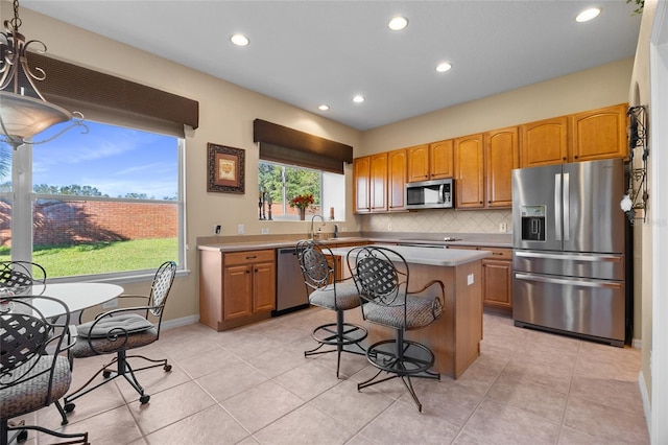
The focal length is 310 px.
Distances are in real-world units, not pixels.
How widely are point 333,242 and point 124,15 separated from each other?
3.39m

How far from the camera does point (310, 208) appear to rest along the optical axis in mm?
5449

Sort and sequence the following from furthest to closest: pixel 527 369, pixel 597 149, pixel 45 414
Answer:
1. pixel 597 149
2. pixel 527 369
3. pixel 45 414

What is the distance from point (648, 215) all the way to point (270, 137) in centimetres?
396

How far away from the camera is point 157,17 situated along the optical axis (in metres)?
2.75

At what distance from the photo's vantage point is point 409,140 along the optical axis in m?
5.34

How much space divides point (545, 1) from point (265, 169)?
11.9ft

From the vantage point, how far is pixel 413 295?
2.50 metres

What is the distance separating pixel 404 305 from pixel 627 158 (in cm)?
297

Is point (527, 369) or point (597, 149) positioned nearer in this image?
point (527, 369)

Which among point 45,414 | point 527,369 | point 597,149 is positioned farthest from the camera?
point 597,149

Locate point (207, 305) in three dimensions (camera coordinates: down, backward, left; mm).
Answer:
(963, -3570, 1472)

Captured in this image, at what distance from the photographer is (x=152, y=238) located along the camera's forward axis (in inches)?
138

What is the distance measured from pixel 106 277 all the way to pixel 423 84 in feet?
14.1

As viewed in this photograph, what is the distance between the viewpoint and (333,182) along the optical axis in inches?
230

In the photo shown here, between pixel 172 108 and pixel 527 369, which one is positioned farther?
pixel 172 108

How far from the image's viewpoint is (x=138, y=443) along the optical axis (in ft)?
5.48

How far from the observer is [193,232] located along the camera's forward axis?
12.1ft

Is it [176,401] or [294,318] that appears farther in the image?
[294,318]

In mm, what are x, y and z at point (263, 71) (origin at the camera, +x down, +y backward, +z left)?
(-1820, -3713, 850)

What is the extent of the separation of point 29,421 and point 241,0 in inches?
129

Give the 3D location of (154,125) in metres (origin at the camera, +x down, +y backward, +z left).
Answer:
(-1.07, -3.42, 1.99)

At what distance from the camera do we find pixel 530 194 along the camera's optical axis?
3.46 m
